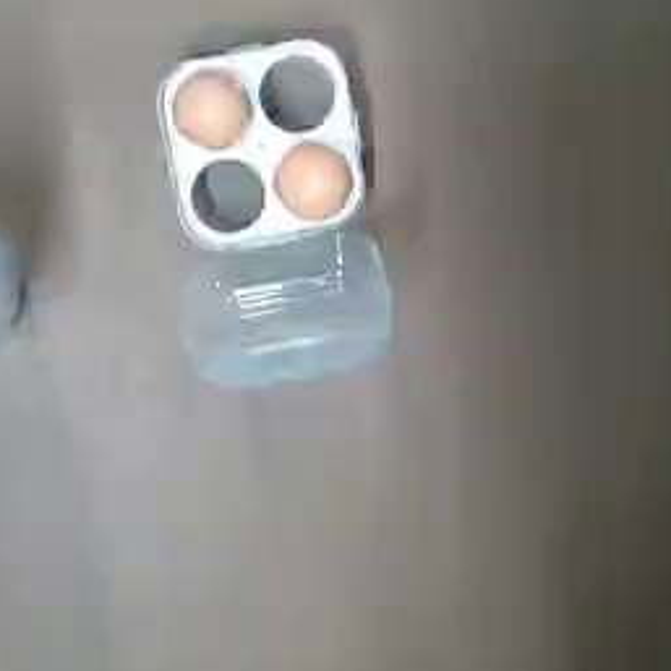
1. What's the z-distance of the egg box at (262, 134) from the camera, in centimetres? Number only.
55.0
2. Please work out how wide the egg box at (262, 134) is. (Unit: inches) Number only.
4.2
